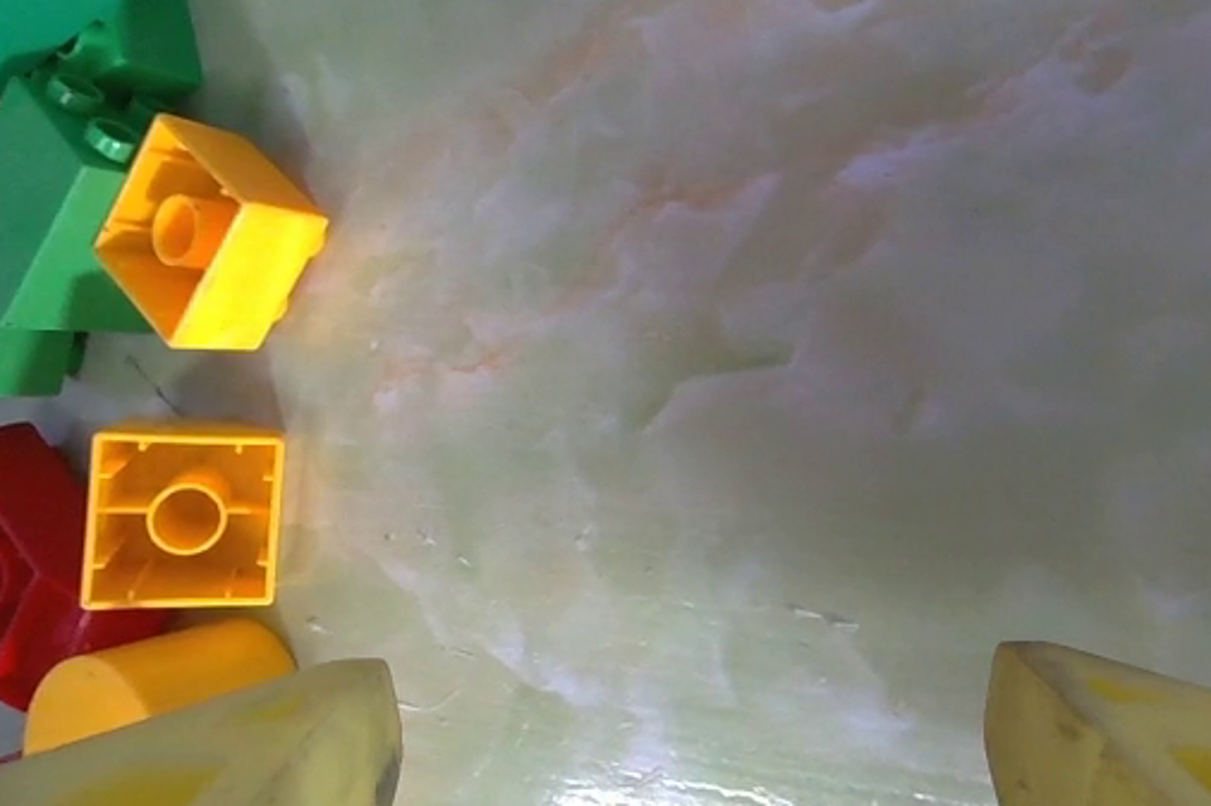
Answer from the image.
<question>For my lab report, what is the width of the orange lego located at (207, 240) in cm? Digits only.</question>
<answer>3.7</answer>
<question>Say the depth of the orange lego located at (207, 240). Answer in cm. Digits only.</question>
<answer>17.0</answer>
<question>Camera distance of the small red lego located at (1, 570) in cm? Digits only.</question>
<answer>19.6</answer>
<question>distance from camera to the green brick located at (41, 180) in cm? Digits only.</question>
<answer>17.3</answer>
